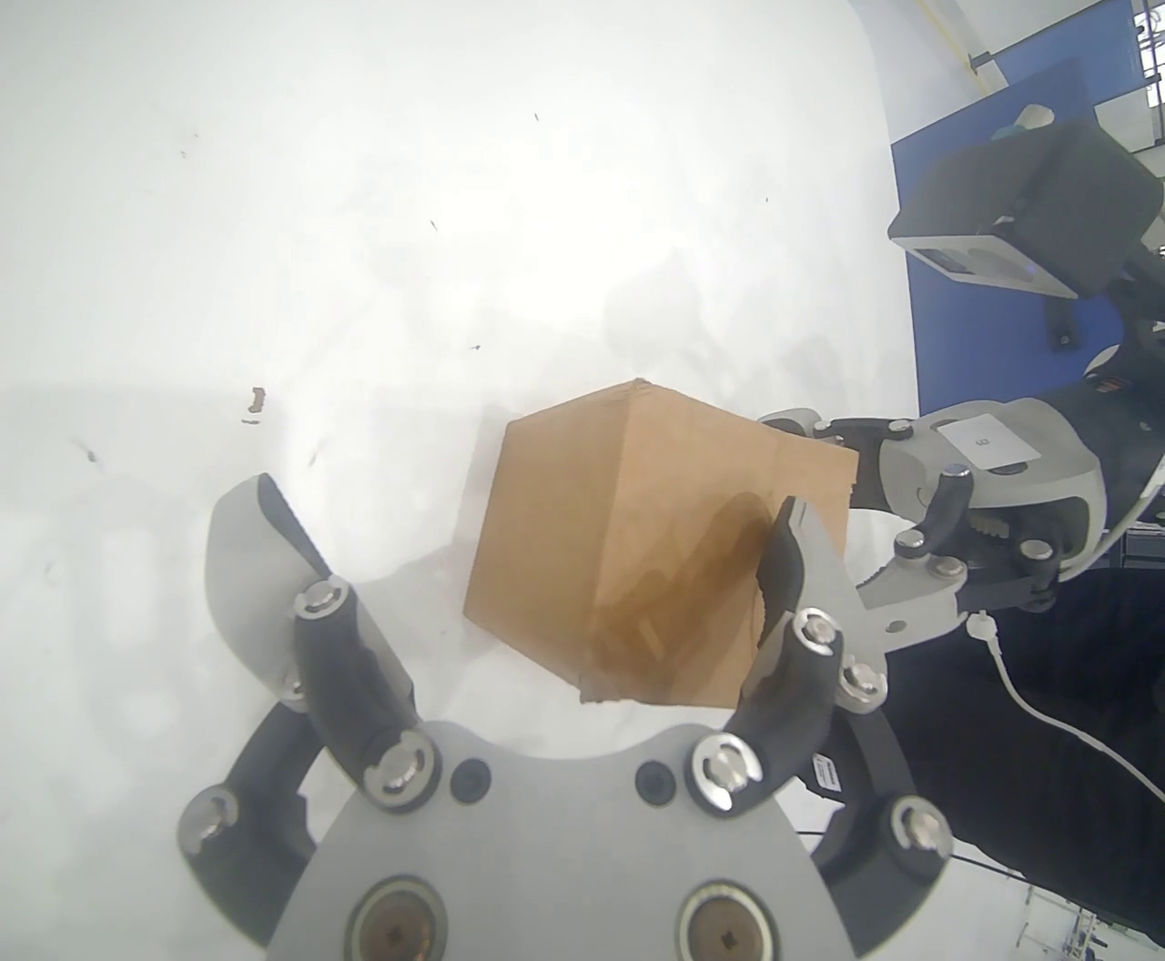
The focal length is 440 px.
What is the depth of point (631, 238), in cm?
21.6
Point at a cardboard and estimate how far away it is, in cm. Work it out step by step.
Position in the image: (633, 509)
Edges: (603, 699), (704, 404)
Span in pixels = √((704 − 603)² + (699 − 404)²) = 312 px
True span ≈ 8.2 cm
Depth = focal length × true span / span in pixels = 440 × 8.2 / 312 = 11.6 cm
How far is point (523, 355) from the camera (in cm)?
18.2
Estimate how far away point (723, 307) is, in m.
0.252
